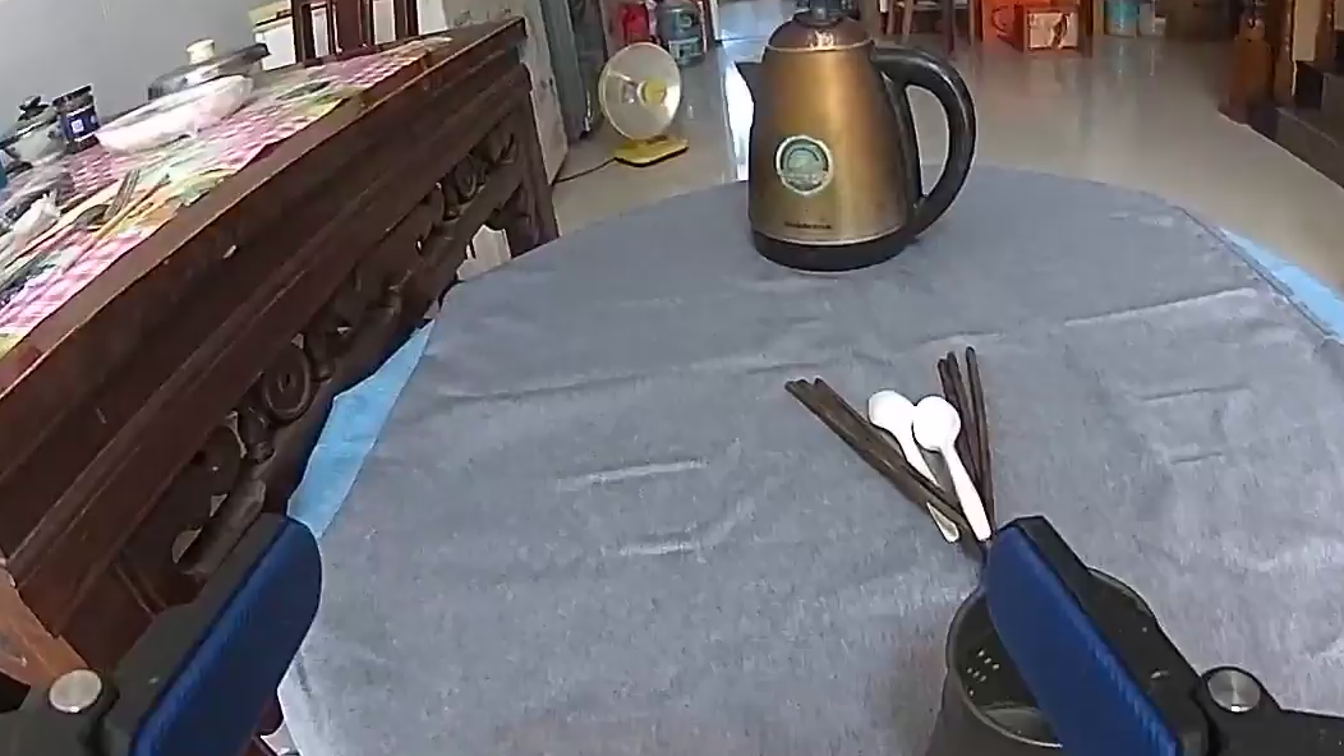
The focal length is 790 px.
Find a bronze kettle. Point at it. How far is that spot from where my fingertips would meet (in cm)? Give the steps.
Where the fingertips would meet: at (646, 503), depth ≈ 13.1 cm
Bronze kettle: at (842, 138), depth ≈ 64.9 cm
Forward = object depth - fingertip depth = 64.9 - 13.1 = 51.8 cm
Right of the fingertips ≈ 16.7 cm
Down from the fingertips ≈ -17.2 cm
Distance = √(forward² + right² + down²) = √(51.8² + 16.7² + (-17.2)²) = 57.1 cm
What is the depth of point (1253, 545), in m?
0.335
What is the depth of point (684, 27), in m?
4.361
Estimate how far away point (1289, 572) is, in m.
0.309
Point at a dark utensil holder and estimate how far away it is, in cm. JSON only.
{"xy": [995, 751], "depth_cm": 21.2}
